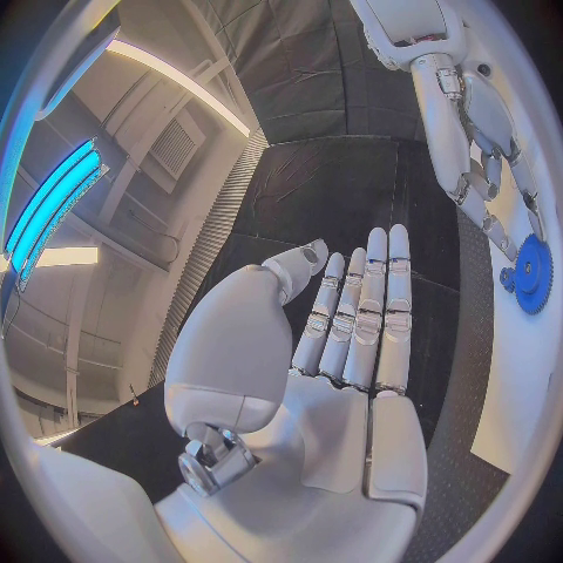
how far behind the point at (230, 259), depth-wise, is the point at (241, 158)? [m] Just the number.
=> 0.61
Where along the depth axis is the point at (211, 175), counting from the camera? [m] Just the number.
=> 1.74
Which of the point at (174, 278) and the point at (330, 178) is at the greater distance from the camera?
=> point at (174, 278)
